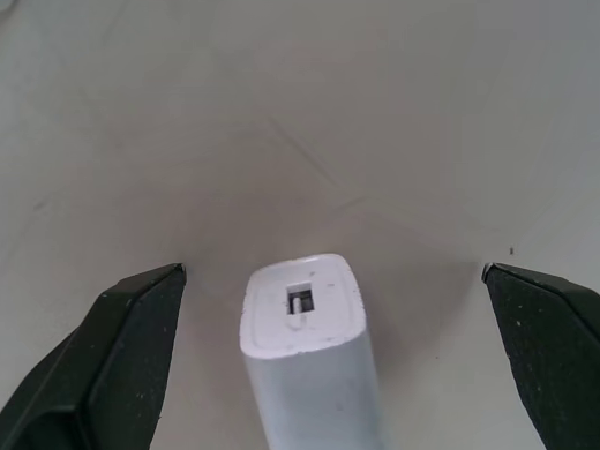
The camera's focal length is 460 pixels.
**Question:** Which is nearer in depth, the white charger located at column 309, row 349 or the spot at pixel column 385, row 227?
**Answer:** the white charger located at column 309, row 349

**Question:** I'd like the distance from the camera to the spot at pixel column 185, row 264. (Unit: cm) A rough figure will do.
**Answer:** 11 cm

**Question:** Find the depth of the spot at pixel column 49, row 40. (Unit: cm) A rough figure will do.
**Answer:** 9 cm

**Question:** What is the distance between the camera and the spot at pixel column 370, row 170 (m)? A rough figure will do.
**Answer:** 0.10 m

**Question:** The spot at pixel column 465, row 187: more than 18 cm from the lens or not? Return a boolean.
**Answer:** false

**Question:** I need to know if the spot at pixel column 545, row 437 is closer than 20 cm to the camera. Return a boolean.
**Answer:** true

